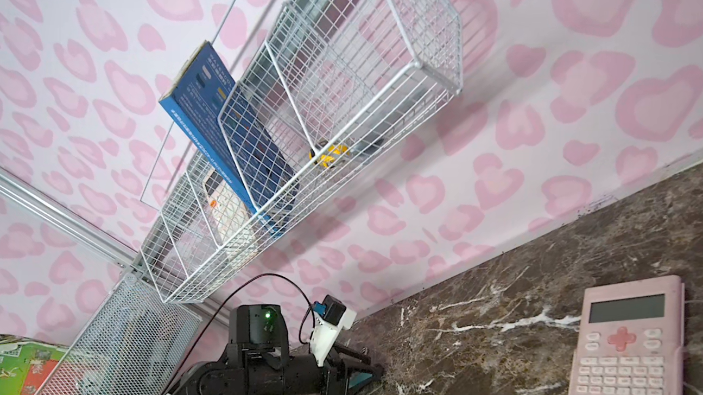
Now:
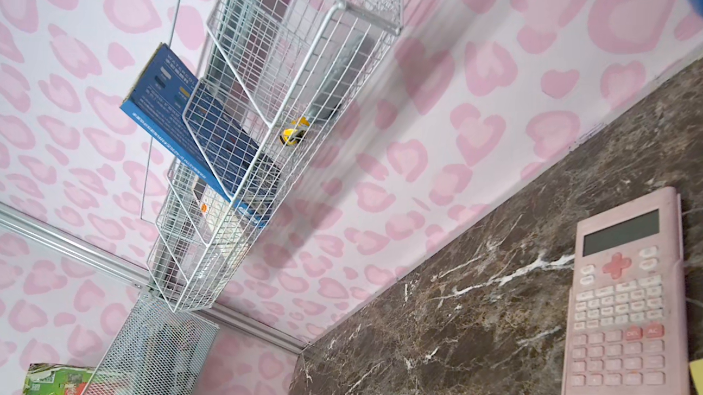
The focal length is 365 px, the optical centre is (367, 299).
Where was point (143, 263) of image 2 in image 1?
[129, 243]
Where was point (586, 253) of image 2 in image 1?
[592, 320]
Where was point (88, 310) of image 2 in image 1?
[63, 283]
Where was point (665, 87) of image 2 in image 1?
[676, 179]
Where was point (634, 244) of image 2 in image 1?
[639, 323]
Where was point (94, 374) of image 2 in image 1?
[67, 354]
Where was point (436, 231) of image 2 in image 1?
[439, 262]
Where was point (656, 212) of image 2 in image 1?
[661, 297]
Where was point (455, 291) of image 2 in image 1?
[455, 326]
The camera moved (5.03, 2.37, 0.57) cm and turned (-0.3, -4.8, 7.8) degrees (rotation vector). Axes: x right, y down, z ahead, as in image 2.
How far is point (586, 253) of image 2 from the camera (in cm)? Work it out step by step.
In image 1: (592, 320)
Lens distortion: small
With the camera's turn undone = (592, 320) rotated by (0.3, 4.8, -7.8) degrees = (637, 285)
Parallax in x = 637 - 586 = 51 px
Pixels from centre = 637 - 367 = 270 px
Depth = (focal length · move right - pixels from centre · move ahead) / parallax = (365 · 5.03 - 270 · 0.57) / 51 = (1835.95 - 153.9) / 51 = 1682.05 / 51 = 33.0 cm
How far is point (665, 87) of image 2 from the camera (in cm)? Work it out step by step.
In image 1: (676, 179)
Lens distortion: small, but non-square pixels can throw off triangulation
Estimated depth ≈ 34.6 cm
